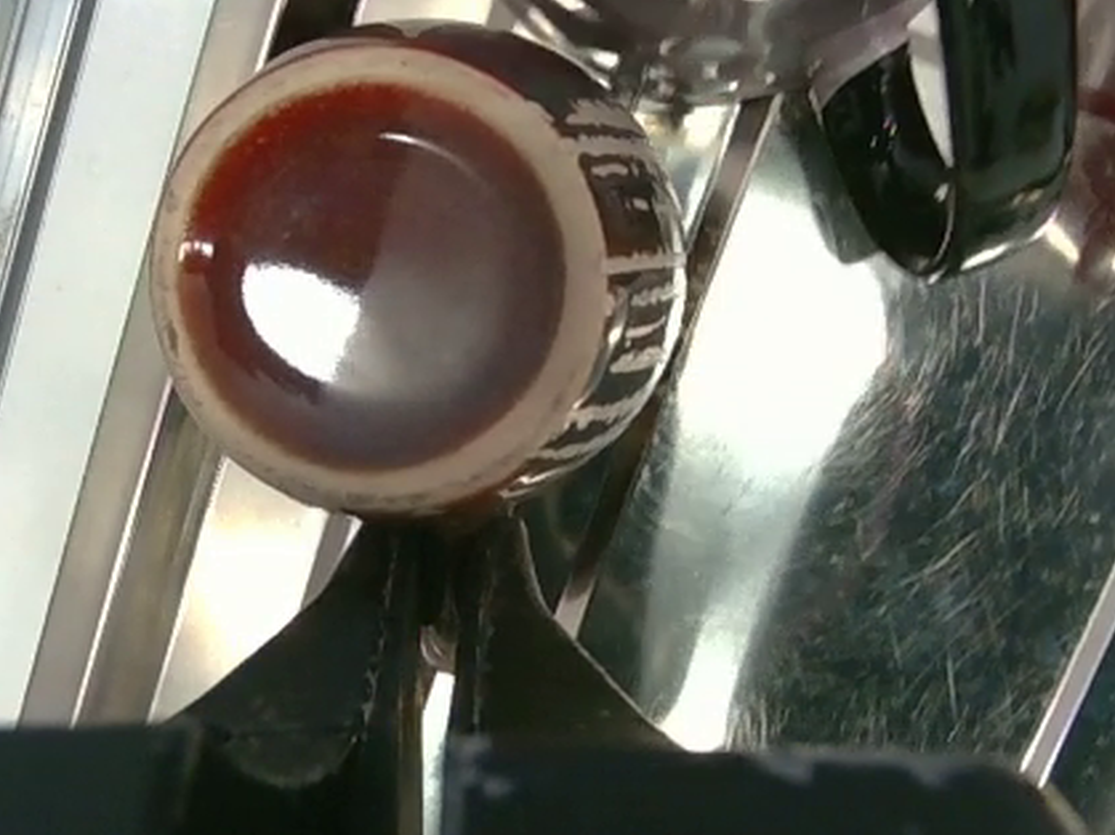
Q1. Assuming grippers parked at each side edge of the image and the closer one picks things up, will the left gripper pick up the striped brown mug?
A1. Yes

Q2. Is a right pan the correct fix for the striped brown mug being off-centre?
A2. No

